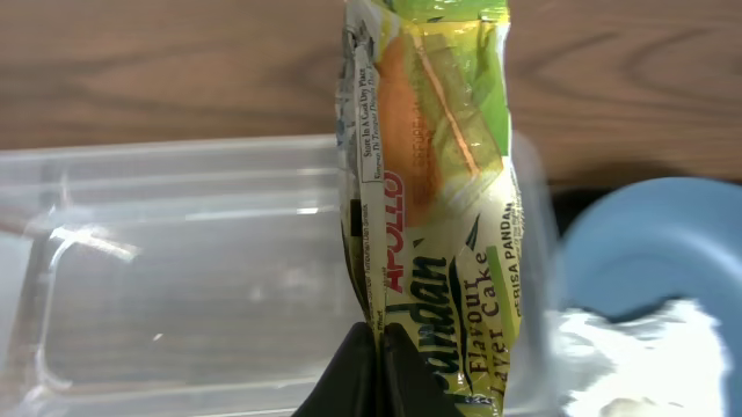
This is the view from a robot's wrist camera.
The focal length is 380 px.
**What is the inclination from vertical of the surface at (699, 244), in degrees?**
47

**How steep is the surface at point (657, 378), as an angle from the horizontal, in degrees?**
9

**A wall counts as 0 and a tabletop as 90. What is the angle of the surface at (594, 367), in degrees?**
66

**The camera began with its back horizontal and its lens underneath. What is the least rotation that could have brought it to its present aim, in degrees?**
16

